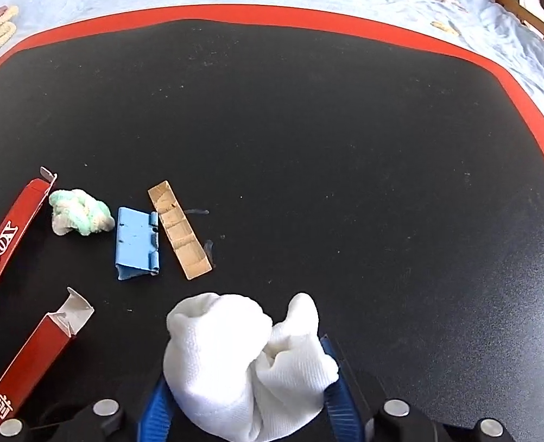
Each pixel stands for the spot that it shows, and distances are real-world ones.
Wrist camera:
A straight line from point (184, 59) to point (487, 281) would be twenty-eight centimetres long.
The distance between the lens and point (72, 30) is thirty-five centimetres.
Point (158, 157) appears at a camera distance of nineteen centimetres.
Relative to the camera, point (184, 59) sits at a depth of twenty-six centimetres.
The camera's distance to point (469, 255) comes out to fifteen centimetres.
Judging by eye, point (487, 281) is fifteen centimetres from the camera.
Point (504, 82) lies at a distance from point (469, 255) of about twenty-nine centimetres.
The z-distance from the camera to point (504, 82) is thirty centimetres.
